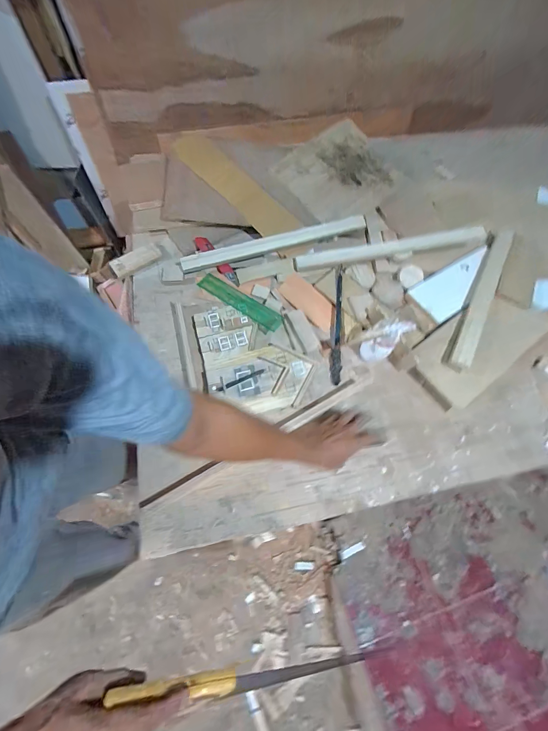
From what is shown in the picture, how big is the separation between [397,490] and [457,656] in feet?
2.753

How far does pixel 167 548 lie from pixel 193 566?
2.407 ft

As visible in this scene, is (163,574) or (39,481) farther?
(163,574)

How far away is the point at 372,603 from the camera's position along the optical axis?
1000 millimetres

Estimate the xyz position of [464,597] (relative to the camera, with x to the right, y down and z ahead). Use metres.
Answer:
(0.652, 0.795, 1.016)

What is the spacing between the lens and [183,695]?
327 mm

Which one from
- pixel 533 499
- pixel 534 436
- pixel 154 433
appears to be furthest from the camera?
pixel 533 499

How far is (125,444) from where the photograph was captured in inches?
30.76

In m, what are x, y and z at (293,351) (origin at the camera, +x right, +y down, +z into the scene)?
(0.045, -0.031, 0.682)

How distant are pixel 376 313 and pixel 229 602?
3.696 ft

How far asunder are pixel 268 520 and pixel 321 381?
309 millimetres

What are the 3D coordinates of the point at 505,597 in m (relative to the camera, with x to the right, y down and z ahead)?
(0.800, 0.800, 1.025)

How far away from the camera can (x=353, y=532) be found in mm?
1082

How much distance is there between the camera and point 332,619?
102.4cm

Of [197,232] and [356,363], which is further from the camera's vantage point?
[197,232]

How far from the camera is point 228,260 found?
0.769 metres

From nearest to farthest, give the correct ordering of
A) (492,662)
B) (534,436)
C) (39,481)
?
(39,481) < (534,436) < (492,662)

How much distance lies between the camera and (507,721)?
2.942 feet

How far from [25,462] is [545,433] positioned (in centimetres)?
99.5

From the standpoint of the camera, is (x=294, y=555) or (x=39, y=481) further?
(x=294, y=555)

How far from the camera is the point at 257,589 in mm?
1093

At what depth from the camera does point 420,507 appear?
1131 millimetres

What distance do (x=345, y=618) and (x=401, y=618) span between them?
183mm
